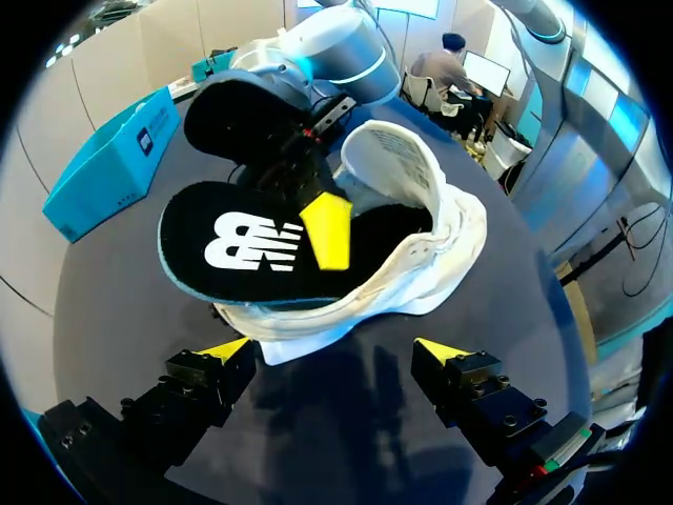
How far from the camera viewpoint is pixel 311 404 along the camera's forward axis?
0.541 ft

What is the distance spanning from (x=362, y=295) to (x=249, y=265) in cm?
6.3

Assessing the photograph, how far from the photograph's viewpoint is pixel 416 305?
190 millimetres

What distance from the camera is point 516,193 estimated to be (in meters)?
0.55

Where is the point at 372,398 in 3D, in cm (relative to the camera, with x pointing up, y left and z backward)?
(-12.6, -3.4, -16.9)

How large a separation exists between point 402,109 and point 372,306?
0.54 metres

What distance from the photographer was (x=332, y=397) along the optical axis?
169 millimetres

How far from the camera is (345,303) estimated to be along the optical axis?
0.394 ft

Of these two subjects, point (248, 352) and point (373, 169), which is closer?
point (248, 352)

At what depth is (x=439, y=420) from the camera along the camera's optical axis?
154mm

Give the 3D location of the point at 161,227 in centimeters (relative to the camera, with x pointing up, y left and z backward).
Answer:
(1.2, 6.7, -6.6)

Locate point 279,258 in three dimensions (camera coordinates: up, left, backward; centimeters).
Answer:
(0.0, 2.6, -10.2)

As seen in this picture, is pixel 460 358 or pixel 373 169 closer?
pixel 460 358

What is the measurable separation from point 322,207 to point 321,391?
15.6 centimetres

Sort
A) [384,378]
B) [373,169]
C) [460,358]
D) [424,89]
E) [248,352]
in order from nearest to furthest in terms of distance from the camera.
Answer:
[460,358], [248,352], [373,169], [384,378], [424,89]

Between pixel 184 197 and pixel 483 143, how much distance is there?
278.0 cm

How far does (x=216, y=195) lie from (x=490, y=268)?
300 mm

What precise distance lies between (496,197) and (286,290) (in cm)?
39.6

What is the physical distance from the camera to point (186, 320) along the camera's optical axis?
0.20 meters

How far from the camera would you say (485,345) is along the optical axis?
19.0 cm

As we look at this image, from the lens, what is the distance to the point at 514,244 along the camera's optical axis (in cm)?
26.0

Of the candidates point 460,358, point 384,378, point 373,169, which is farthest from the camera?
point 384,378
